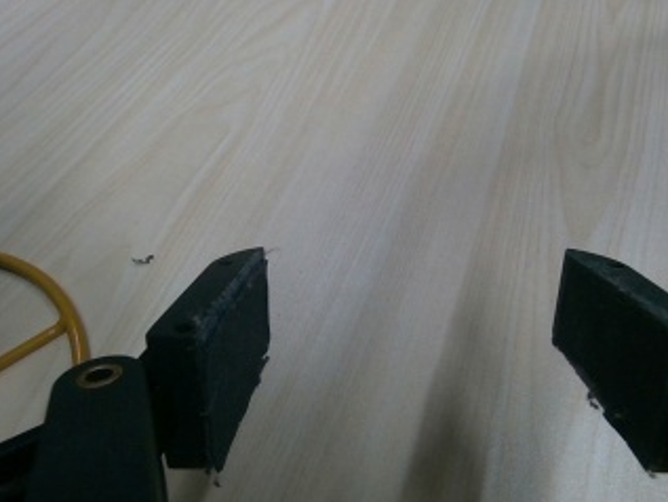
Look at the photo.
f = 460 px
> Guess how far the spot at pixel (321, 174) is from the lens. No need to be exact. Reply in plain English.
The distance between the lens and the spot at pixel (321, 174) is 197 millimetres.
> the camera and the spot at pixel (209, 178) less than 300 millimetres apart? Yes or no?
yes
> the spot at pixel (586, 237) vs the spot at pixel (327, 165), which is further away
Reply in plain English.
Checking the spot at pixel (586, 237) against the spot at pixel (327, 165), the farther from the camera turns out to be the spot at pixel (327, 165).
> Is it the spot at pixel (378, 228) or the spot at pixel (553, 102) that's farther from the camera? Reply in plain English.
Measured from the camera, the farther of the spot at pixel (378, 228) and the spot at pixel (553, 102) is the spot at pixel (553, 102).
